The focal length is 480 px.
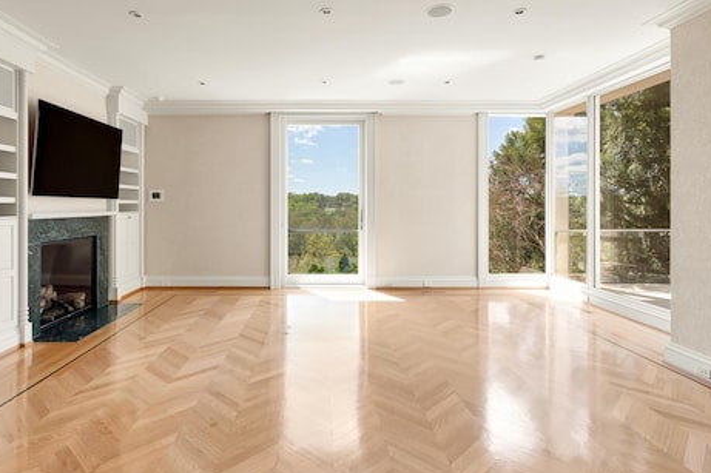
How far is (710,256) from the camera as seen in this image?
3557 millimetres

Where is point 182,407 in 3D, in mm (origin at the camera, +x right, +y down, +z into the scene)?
(-1056, 1032, 2893)

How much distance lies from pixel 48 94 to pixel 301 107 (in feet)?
10.6

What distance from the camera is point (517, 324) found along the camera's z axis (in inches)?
203

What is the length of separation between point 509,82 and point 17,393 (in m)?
5.70

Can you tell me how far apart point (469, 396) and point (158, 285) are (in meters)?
5.14

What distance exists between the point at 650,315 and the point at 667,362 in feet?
4.43

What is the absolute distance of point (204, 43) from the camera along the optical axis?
164 inches

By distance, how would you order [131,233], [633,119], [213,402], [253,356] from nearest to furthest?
[213,402] < [253,356] < [633,119] < [131,233]

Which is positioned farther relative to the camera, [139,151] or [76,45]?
[139,151]

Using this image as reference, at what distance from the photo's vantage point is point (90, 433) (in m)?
2.54

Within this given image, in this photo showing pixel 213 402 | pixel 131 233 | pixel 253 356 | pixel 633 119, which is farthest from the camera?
pixel 131 233

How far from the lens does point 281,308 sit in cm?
567

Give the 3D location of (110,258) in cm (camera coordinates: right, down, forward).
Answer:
(-306, 26, 574)

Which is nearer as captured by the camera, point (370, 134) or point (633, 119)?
point (633, 119)

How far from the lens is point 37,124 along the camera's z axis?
4001mm

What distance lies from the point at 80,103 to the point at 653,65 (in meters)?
5.99

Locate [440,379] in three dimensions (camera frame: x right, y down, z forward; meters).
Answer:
(0.58, 1.00, 3.49)

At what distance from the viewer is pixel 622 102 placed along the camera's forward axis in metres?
5.41

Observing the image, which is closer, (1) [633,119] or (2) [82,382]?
(2) [82,382]

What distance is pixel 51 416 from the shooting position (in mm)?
2722

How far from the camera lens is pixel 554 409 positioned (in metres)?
3.06

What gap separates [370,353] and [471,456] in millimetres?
1665
